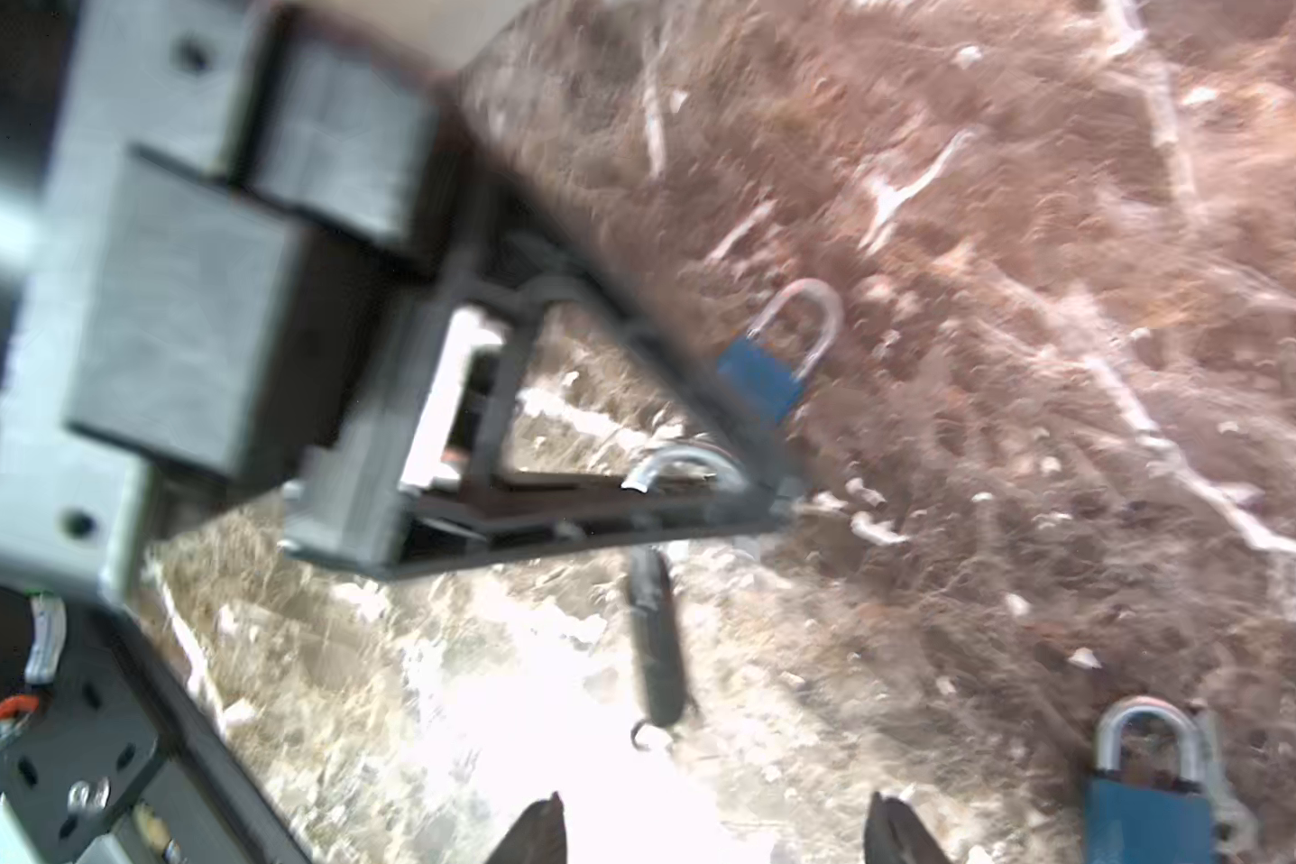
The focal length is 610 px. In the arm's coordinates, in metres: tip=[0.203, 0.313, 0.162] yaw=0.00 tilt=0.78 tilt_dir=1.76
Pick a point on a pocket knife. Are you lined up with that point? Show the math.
Pocket knife: pixel (657, 648)
Going straight down, the gripper lands at: (775, 742)
Gap right in the picture ≈ -0.045 m
Gap up in the picture ≈ 0.034 m
Picture right, in the arm's axes = (cos(yaw), sin(yaw)) = (cos(0.00), sin(0.00)) = (1.000, 0.000)
Picture up, in the arm's axes = (-sin(yaw), cos(yaw)) = (0.000, 1.000)
Move = gap right * picture right + gap up * picture up = -0.045 * (1.000, 0.000) + 0.034 * (0.000, 1.000) = (-0.045, 0.034) m
New position = tip + move = (0.203, 0.313) + (-0.045, 0.034) = (0.158, 0.347) m
Length of the move = sqrt((-0.045)^2 + 0.034^2) = 0.056 m
Lined up (within 0.02 m)? 0.056 >= 0.02, so no
